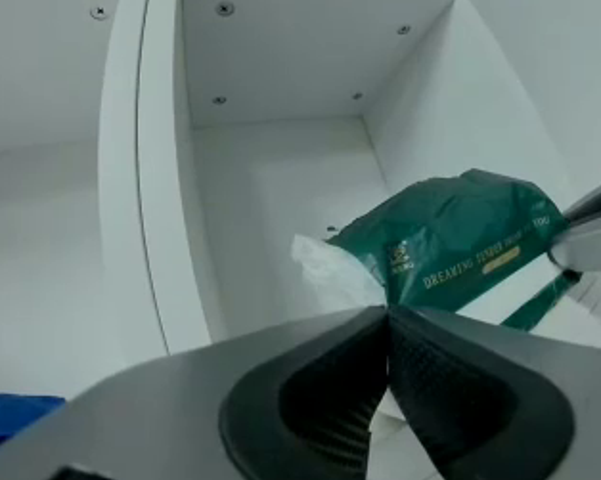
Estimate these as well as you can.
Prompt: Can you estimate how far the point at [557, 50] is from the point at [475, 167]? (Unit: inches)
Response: 15.3

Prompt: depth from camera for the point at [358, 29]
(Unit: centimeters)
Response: 23.5

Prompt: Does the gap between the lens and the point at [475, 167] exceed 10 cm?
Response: Yes

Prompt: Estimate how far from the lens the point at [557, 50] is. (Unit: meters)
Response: 0.311

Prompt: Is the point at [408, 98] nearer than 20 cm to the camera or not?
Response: No

